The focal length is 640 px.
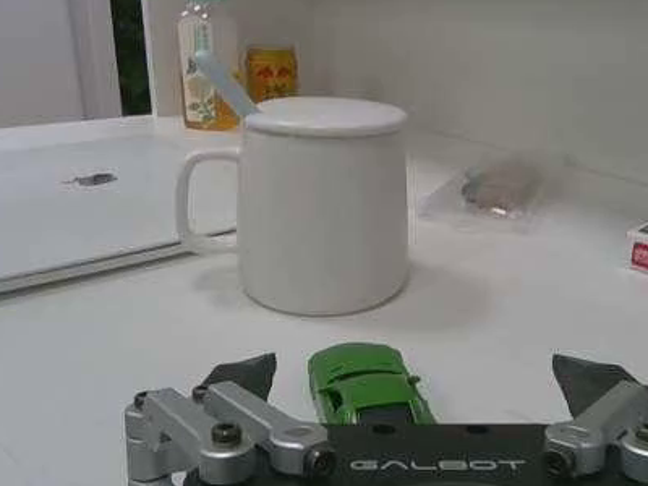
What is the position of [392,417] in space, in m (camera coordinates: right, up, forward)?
(0.022, -0.056, 0.204)

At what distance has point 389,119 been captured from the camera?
0.997 feet

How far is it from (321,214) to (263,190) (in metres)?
0.031

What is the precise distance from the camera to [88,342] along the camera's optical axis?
29.4 centimetres

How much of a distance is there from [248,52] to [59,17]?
4.937 feet

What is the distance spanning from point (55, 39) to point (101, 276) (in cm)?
192.2

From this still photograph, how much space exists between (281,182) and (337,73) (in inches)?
24.66

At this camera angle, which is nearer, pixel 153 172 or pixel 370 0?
pixel 153 172

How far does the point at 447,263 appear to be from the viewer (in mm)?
379

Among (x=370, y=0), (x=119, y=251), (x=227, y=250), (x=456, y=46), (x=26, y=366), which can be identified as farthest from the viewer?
(x=370, y=0)

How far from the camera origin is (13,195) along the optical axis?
47.7 cm

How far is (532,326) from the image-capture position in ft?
0.996

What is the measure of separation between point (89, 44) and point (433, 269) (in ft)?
6.598

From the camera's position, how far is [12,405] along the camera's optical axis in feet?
0.820

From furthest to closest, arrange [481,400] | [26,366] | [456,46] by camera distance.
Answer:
[456,46]
[26,366]
[481,400]

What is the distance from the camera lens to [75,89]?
2.111m

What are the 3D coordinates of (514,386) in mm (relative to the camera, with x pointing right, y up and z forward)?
(79, -59, 258)

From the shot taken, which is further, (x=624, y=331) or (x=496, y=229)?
(x=496, y=229)

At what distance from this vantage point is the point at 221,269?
37.0 cm

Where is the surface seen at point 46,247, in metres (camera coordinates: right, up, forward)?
(-0.159, -0.002, 0.383)

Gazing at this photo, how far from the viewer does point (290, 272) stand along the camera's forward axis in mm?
313

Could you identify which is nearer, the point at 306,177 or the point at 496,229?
the point at 306,177

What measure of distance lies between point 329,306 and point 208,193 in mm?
198
